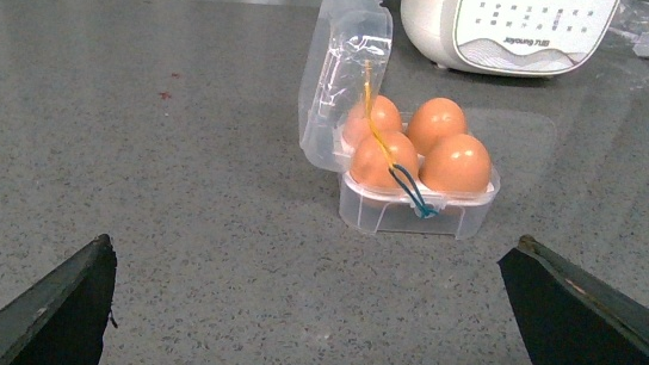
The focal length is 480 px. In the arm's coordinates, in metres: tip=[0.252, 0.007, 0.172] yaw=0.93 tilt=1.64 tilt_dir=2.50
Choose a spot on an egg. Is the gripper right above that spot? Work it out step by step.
Egg: pixel (456, 166)
Spot straight below the gripper: below the picture
Gap right in the picture ≈ 0.109 m
Gap up in the picture ≈ 0.175 m
Picture right, in the arm's axes = (cos(yaw), sin(yaw)) = (cos(0.93), sin(0.93)) = (0.598, 0.802)
Picture up, in the arm's axes = (-sin(yaw), cos(yaw)) = (-0.802, 0.598)
Move = gap right × picture right + gap up × picture up = 0.109 × (0.598, 0.802) + 0.175 × (-0.802, 0.598) = (-0.075, 0.192) m
Goal = tip + move = (0.252, 0.007) + (-0.075, 0.192) = (0.177, 0.199) m
Distance to move = √((-0.075)² + 0.192²) = 0.206 m
Lined up (within 0.02 m)? 0.206 ≥ 0.02, so no
